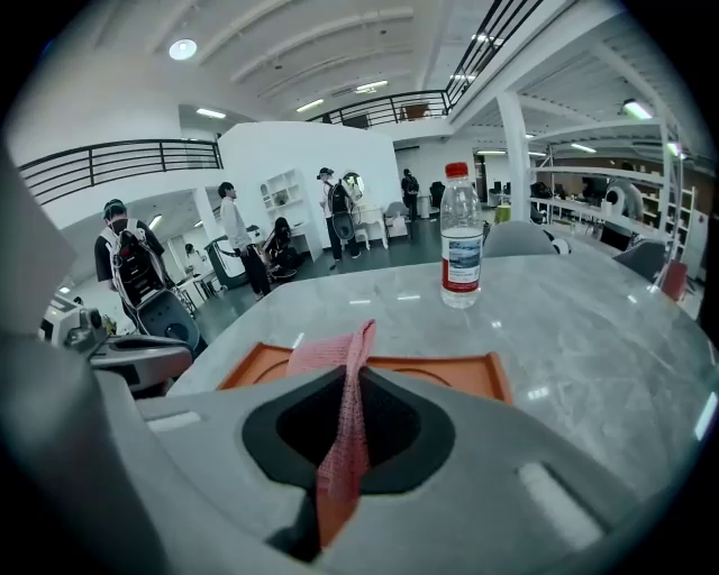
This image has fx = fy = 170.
Between the orange box at [449, 377] and pixel [383, 194], the lens is nearest to the orange box at [449, 377].
Pixel [473, 293] appears at a camera distance of 0.25 m.
The camera is separated from pixel [418, 256] by 2.39 m.
The depth of pixel [212, 195] is 3.09 m.
A straight line from pixel [264, 181] to the orange box at [449, 377] would be 4.15 m long.
The camera sees pixel [264, 181] at a depth of 3.01 m.
